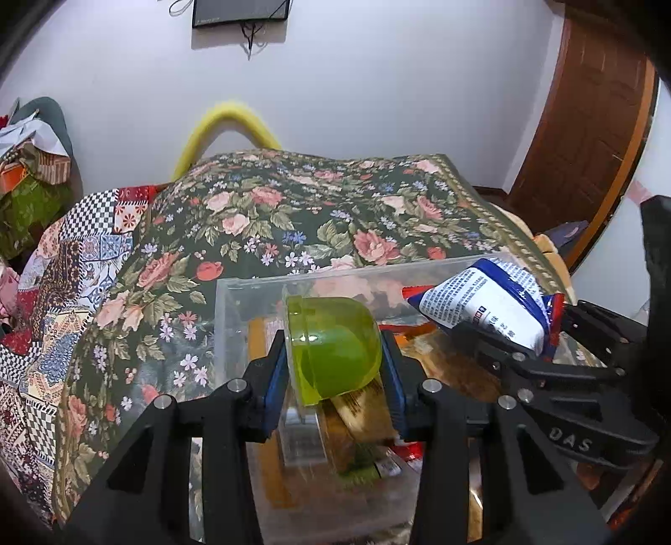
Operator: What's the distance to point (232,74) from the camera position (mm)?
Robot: Estimated at 817 millimeters.
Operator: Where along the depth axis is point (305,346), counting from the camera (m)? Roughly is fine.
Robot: Its depth is about 0.09 meters.
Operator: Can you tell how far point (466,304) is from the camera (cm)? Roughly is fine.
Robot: Maybe 13 centimeters.
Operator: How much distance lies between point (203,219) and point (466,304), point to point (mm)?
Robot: Close to 305 millimeters.
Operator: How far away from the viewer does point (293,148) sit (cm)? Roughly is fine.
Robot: About 120 centimeters from the camera.
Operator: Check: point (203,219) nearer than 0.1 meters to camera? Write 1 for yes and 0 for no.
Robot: 0
